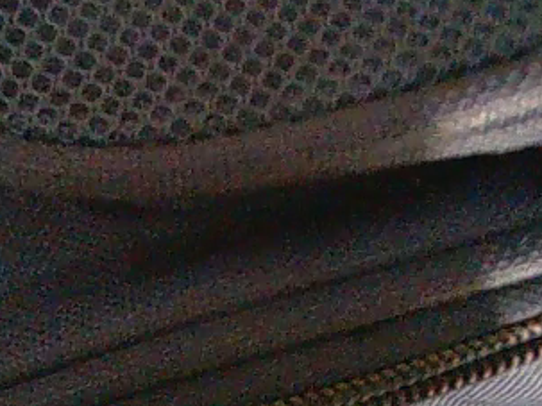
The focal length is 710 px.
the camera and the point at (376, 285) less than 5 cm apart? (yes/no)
no

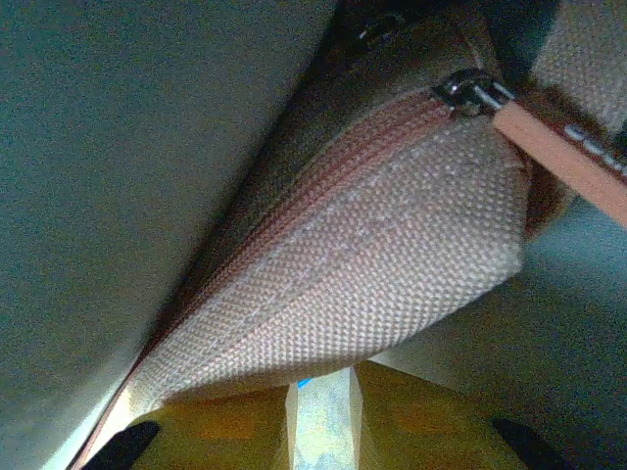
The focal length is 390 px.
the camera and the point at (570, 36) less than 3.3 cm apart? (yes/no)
no

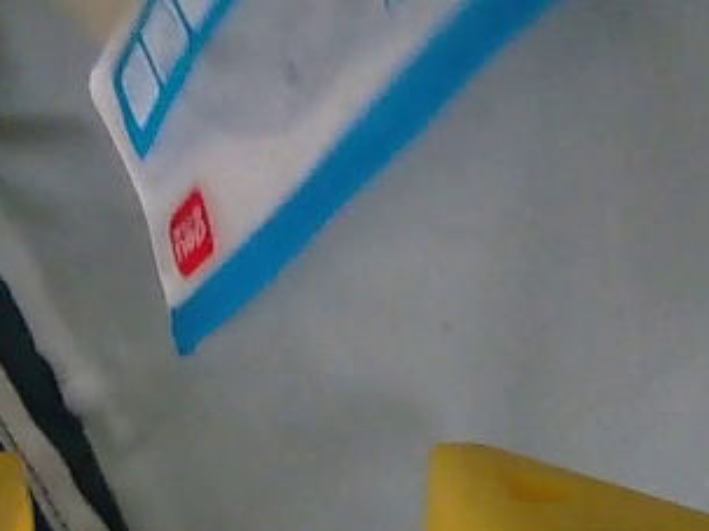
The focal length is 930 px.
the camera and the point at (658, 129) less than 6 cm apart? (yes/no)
no

